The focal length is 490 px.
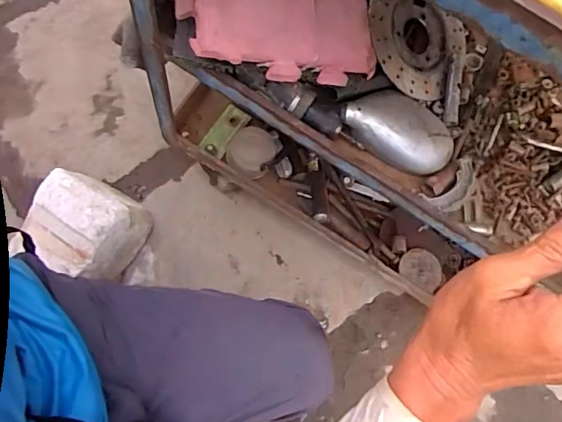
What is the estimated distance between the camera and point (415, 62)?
25.63 inches

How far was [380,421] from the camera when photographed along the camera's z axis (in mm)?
302

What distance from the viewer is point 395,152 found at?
60.8 centimetres

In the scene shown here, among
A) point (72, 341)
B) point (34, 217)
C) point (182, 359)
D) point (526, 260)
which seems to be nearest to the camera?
point (526, 260)

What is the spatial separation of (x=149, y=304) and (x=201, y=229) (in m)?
0.354

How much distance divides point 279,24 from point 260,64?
50 mm

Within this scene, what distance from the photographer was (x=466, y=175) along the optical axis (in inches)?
24.01

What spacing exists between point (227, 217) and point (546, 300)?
0.766 metres

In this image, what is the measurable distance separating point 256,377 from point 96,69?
0.756m

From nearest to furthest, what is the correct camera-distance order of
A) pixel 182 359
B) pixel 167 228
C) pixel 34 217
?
pixel 182 359 → pixel 34 217 → pixel 167 228

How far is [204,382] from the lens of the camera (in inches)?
23.87

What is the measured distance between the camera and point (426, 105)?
0.647 metres

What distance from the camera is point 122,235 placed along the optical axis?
2.809 ft

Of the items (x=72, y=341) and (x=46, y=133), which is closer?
(x=72, y=341)

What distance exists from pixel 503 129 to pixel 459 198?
0.140 m

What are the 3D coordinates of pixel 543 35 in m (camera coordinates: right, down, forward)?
(0.166, -0.111, 0.307)

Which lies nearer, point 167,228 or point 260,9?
point 260,9

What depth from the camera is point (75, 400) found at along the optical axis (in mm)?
512

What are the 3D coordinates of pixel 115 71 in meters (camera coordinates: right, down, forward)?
(-0.356, -0.300, 1.046)

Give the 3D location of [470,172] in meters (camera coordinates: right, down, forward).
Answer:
(0.238, -0.049, 0.610)

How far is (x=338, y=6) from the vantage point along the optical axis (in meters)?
0.586

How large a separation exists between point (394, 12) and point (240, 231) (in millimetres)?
511

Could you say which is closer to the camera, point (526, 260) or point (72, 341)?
point (526, 260)
